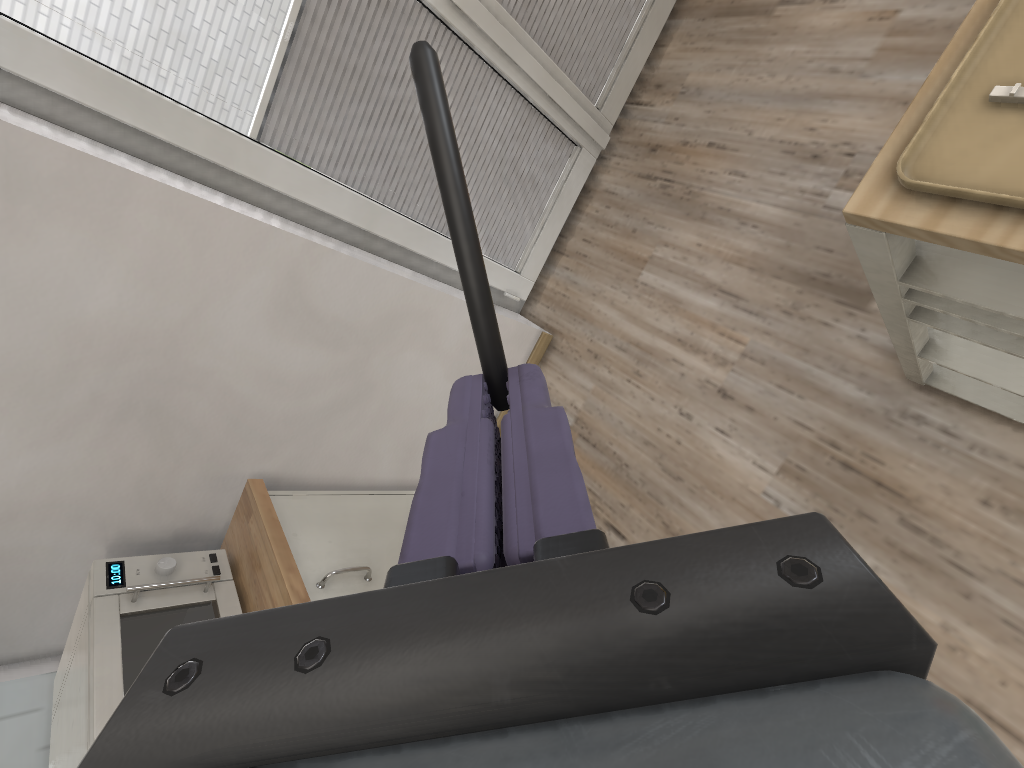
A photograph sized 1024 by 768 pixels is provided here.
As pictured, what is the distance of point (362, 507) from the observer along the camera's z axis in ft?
4.865

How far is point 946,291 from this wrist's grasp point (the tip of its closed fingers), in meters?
0.595

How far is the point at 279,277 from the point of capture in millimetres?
1140

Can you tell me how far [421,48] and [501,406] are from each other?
10.0 cm

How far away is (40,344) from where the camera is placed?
93.5 centimetres

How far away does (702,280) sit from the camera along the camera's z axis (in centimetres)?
145.5

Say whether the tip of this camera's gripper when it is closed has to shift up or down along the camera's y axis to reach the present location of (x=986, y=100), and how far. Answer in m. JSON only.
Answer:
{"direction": "up", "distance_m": 0.234}

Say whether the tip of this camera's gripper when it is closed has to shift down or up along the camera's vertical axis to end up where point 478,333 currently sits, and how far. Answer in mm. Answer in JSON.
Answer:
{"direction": "up", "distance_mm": 23}

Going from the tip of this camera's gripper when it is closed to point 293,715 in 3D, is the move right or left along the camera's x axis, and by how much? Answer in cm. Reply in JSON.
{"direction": "left", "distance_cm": 2.3}

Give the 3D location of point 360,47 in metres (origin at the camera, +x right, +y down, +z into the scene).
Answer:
(-0.377, -0.838, 1.170)

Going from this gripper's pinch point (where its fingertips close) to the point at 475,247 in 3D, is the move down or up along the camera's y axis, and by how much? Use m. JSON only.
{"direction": "up", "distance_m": 0.047}

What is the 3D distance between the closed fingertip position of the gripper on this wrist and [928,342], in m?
0.994

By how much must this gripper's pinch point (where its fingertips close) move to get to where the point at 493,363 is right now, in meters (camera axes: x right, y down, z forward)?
(-0.003, -0.014, -0.011)

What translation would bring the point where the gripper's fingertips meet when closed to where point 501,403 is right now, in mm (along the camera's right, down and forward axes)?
(-1, -1, -8)

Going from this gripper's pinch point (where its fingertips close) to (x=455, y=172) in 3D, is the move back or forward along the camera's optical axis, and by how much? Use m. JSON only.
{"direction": "back", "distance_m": 0.023}

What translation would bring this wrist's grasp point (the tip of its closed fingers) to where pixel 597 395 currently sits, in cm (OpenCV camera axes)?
(30.2, 3.3, 149.1)

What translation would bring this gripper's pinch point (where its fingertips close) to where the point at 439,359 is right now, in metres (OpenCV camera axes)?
(-0.238, -0.089, 1.404)

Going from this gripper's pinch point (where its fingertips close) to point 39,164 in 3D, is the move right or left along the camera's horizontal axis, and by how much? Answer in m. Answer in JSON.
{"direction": "left", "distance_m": 0.822}
